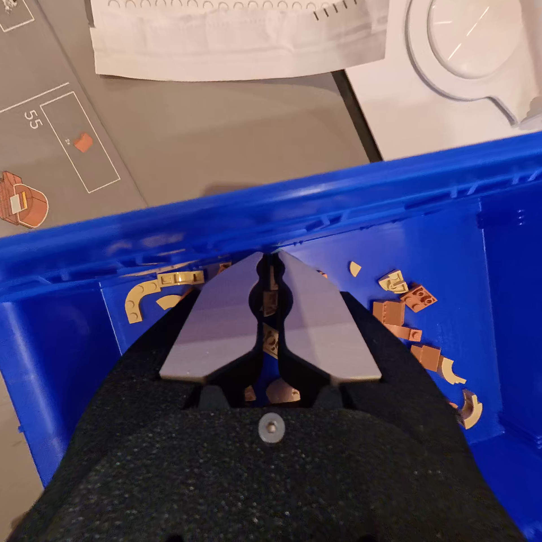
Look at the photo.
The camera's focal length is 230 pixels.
Input: From the camera, how far is the spot at pixel (49, 430)?
Output: about 10.2 centimeters
Input: From the camera, how far is the spot at pixel (181, 13)?
Output: about 13.3 centimeters
Input: From the camera, how far is the spot at pixel (471, 119)?
Output: about 15.5 centimeters
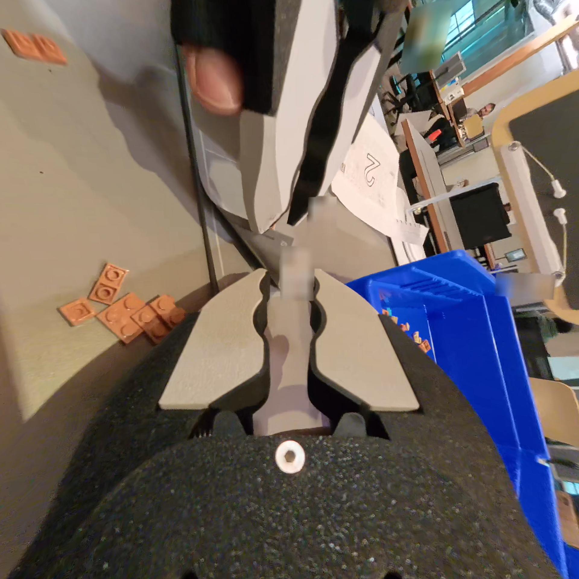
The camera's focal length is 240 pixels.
Input: From the camera, how far is the spot at pixel (192, 359)?
Output: about 7.5 centimeters
Input: From the camera, how far is the spot at pixel (227, 518)?
Output: about 4.2 centimeters
Input: From the camera, how far is the spot at pixel (575, 12)?
Output: about 392.1 centimeters
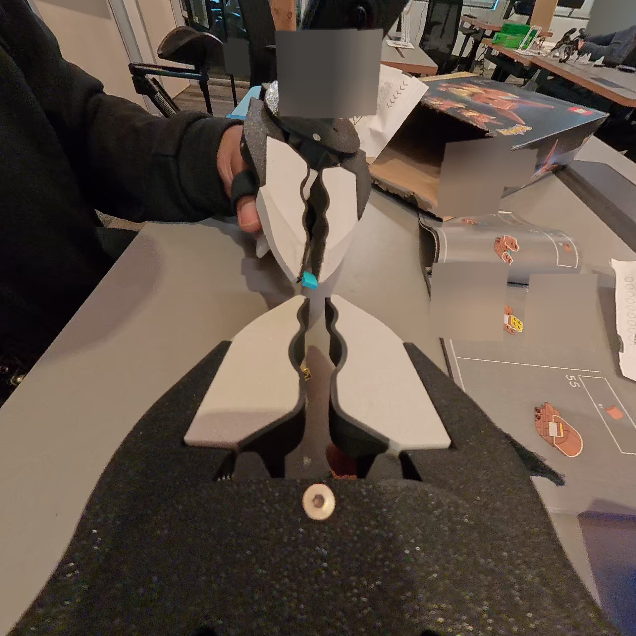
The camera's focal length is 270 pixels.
Input: From the camera, how far is the spot at pixel (144, 432)?
Output: about 6.5 centimeters
Input: From the camera, how far is the spot at pixel (320, 329)?
Output: about 22.0 centimeters
Input: From the camera, how far is the spot at pixel (393, 267)?
Output: about 27.2 centimeters
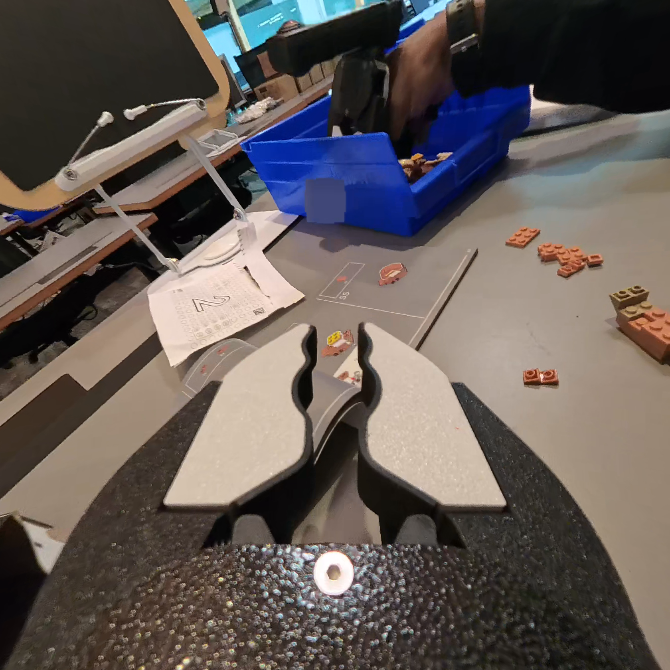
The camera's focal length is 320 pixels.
Input: From the camera, how far is the spot at pixel (222, 655)?
Output: about 3.9 centimeters
Input: From the camera, how far is the spot at pixel (561, 206)?
Output: about 29.2 centimeters
Input: From the camera, how far is the spot at pixel (82, 361)?
Output: about 40.2 centimeters
